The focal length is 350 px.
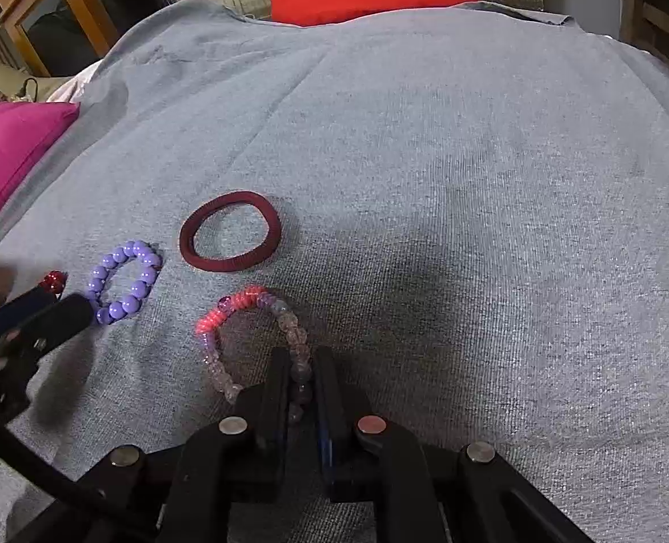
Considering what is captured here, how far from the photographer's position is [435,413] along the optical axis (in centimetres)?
10.7

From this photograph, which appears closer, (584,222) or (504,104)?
(584,222)

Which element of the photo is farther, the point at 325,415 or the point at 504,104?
the point at 504,104

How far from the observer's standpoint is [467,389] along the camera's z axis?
0.358 feet

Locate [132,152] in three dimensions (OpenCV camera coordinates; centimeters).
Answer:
(-19.9, -12.0, 29.5)

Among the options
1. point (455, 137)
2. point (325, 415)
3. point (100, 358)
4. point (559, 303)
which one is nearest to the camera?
point (325, 415)

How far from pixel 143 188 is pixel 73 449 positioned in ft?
0.642

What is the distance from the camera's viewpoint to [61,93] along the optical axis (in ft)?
1.658

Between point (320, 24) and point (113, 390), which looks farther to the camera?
point (320, 24)

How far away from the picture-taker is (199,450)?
68mm

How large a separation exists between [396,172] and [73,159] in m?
0.441

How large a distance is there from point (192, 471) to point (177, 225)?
0.162m

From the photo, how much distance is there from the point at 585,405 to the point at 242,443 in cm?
11.2

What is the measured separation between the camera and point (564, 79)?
0.209 meters

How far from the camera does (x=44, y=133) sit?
1.134ft

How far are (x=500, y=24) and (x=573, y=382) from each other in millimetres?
415

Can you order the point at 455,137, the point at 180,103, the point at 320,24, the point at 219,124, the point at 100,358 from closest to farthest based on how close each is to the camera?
the point at 100,358, the point at 455,137, the point at 219,124, the point at 180,103, the point at 320,24

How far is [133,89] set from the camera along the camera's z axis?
16.19 inches

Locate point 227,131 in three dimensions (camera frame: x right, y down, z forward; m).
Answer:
(-0.084, -0.112, 0.255)

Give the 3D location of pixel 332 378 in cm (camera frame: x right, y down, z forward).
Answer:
(0.0, 3.2, 10.3)

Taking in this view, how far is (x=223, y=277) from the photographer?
0.521ft

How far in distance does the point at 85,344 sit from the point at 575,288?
241 millimetres

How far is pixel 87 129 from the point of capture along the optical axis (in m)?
0.383
